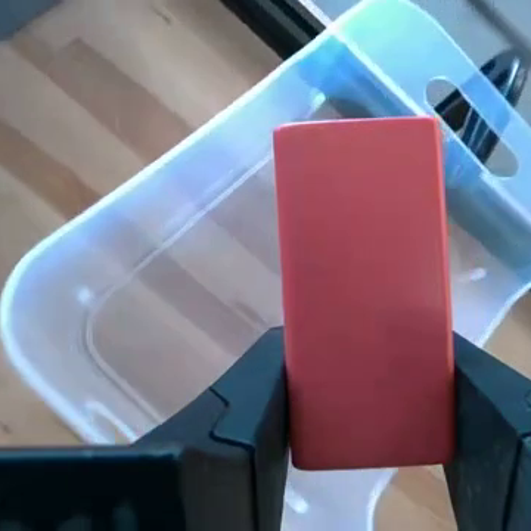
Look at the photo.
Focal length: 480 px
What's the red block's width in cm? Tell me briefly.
I'd say 3.0 cm.

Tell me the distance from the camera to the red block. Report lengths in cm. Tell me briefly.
Close to 8.4 cm.

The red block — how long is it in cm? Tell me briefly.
I make the red block about 6.1 cm.

